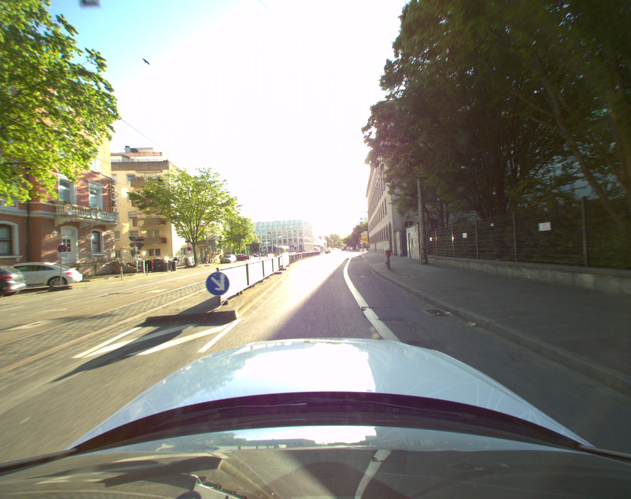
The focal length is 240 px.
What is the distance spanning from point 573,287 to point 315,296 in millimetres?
6851

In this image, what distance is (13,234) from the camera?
15920 millimetres

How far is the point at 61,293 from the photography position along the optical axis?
40.0 ft

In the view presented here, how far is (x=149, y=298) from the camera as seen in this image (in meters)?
8.31

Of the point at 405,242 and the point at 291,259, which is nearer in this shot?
the point at 291,259

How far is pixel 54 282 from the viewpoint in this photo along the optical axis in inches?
521

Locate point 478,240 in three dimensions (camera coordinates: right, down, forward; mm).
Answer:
(7748, -368, 11529)

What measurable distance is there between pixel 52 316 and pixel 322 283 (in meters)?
8.40

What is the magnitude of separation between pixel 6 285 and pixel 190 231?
891 inches

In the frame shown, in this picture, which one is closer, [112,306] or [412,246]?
[112,306]

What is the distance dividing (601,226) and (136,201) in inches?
1491

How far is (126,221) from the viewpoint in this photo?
3447 centimetres

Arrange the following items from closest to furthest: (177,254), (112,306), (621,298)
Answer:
1. (621,298)
2. (112,306)
3. (177,254)

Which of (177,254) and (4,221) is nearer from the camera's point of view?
(4,221)

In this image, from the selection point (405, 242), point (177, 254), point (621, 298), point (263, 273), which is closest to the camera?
point (621, 298)

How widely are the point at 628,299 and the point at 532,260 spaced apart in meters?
3.96

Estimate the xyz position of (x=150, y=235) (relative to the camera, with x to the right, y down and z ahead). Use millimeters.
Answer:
(-25074, -1801, 34857)

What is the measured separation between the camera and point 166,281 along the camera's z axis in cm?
1397

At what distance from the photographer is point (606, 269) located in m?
5.58

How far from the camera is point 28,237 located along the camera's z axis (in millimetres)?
16743

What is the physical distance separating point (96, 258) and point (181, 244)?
1673 cm

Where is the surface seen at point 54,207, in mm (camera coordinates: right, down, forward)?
(-20052, -2991, 17838)

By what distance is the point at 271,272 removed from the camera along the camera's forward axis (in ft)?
42.6
